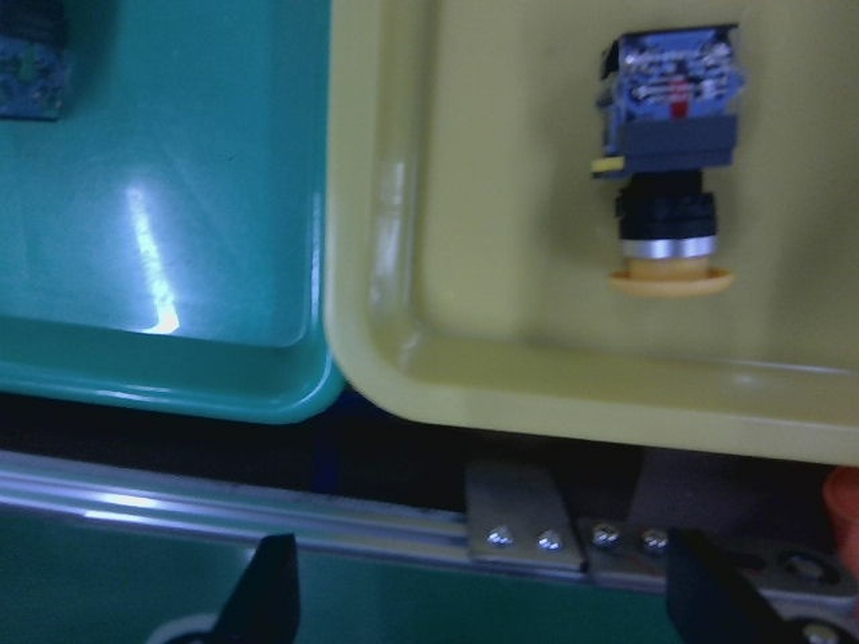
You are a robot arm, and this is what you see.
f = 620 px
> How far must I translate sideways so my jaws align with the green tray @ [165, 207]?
4.2 in left
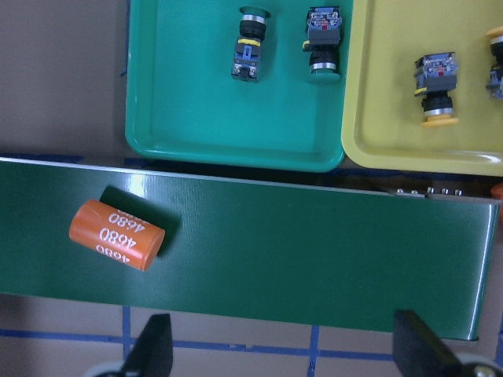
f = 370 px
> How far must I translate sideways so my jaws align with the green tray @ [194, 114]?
3.3 in left
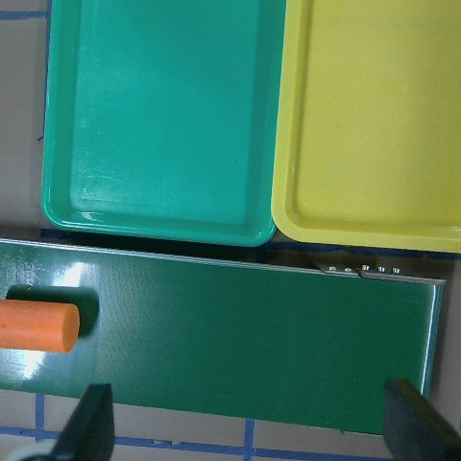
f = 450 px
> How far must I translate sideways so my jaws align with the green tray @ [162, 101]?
2.6 in left
